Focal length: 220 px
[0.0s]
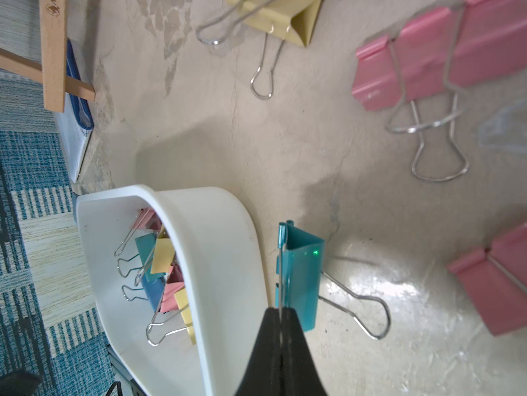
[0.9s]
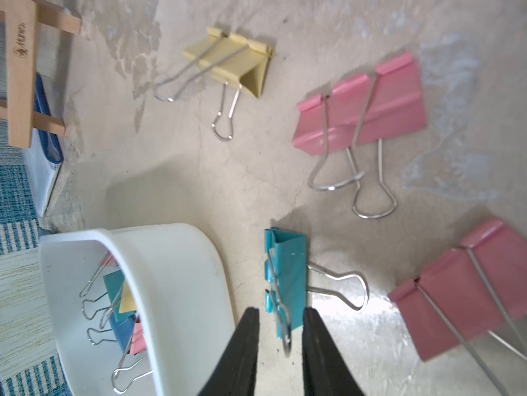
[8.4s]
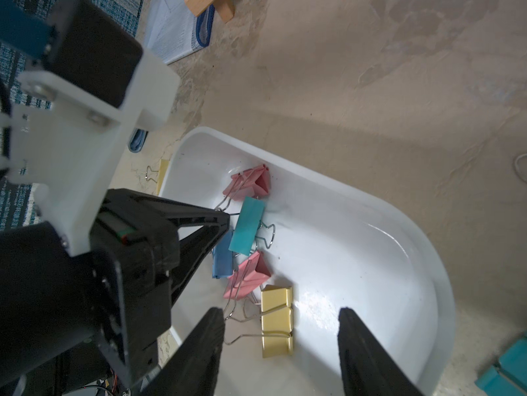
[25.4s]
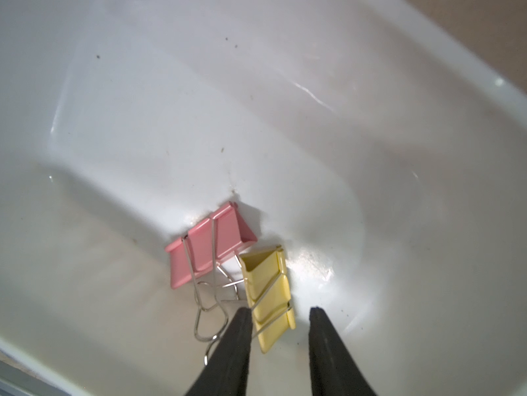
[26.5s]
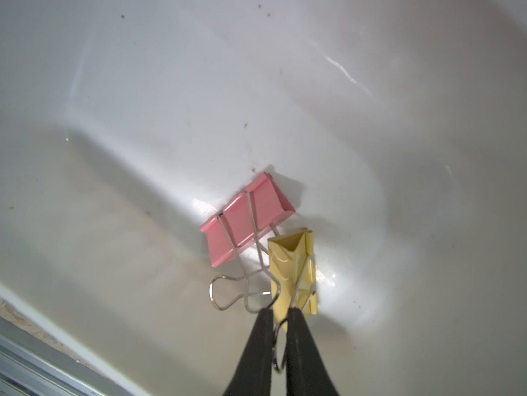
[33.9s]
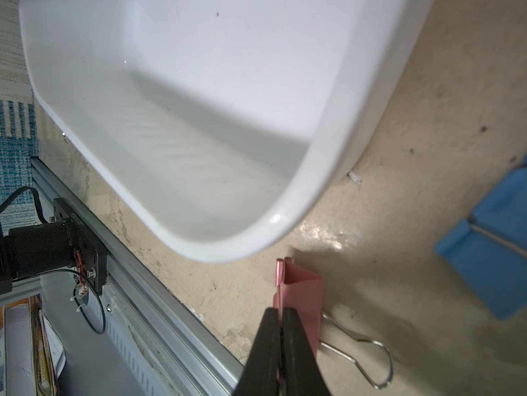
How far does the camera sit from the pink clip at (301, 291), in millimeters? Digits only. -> 99
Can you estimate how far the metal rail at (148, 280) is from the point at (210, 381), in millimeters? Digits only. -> 114
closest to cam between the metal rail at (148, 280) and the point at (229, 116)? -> point at (229, 116)
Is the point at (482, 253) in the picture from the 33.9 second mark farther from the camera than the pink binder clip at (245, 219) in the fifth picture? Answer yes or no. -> no
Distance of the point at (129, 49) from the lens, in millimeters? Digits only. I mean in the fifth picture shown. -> 124
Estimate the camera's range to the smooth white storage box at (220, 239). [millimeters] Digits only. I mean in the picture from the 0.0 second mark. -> 134
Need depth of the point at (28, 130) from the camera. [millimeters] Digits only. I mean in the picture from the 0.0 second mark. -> 630
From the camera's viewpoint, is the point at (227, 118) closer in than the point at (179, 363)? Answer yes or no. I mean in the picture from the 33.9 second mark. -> yes
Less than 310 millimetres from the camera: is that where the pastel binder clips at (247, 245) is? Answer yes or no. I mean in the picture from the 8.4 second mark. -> yes
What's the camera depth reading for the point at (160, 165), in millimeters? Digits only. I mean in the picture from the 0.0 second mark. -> 257
